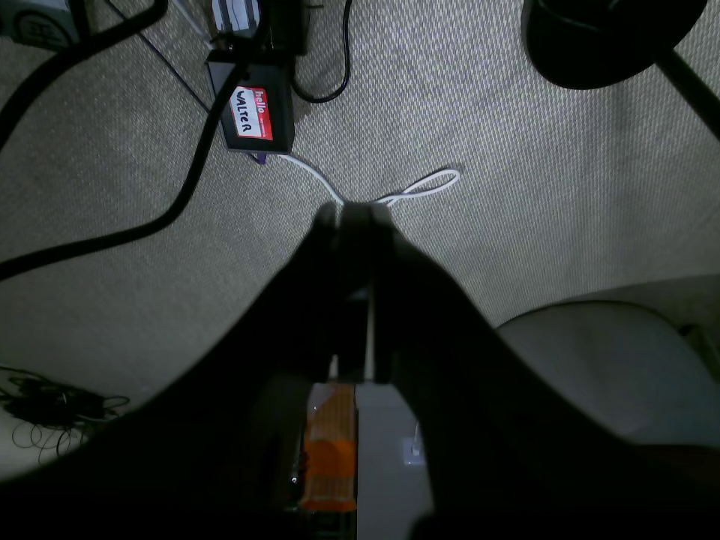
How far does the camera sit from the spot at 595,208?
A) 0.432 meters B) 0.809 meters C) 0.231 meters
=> B
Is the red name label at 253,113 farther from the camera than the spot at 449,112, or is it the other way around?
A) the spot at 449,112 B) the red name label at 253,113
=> A
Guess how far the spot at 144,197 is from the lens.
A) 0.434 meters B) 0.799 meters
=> B
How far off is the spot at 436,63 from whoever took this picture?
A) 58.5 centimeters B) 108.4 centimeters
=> A
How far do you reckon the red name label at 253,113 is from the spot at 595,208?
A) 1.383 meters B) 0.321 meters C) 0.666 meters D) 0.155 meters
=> C
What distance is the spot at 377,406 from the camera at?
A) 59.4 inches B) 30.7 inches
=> A
